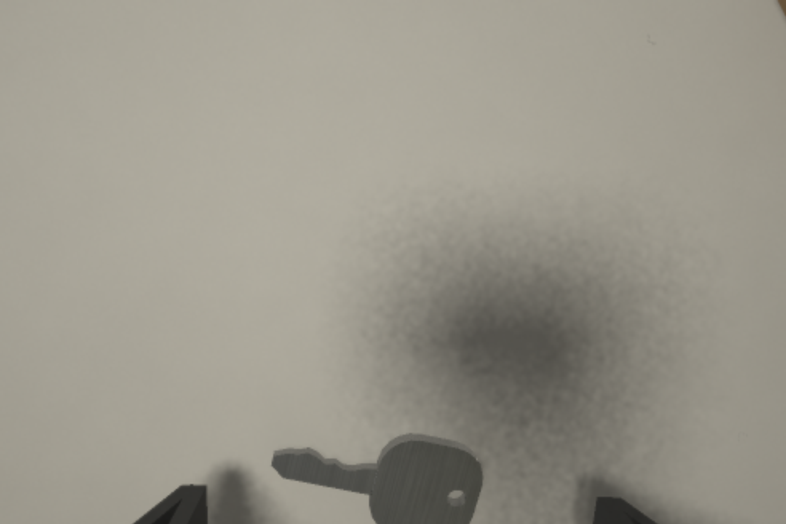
What forward distance along the approach axis separates the fingertips from the key at <401, 483>? Give it in metres. Reply in plain English.
It's 0.017 m.
Is the gripper going to be short of point <74, 96> even after moving 0.046 m in the direction it points? Yes or no?
No.
Is point <754, 376> within a radius of 0.11 m around the gripper fingertips? Yes or no?
Yes.
How far left/right must the TCP travel to sit in line with the key at <401, 483>? Give it in metres. Reply in plain English.
From here, 0.001 m right.
How big is the sideways gap from the hand to point <74, 96>, and which way? Give it in metres. Reply in plain English.
Roughly 0.061 m left for point <74, 96>.
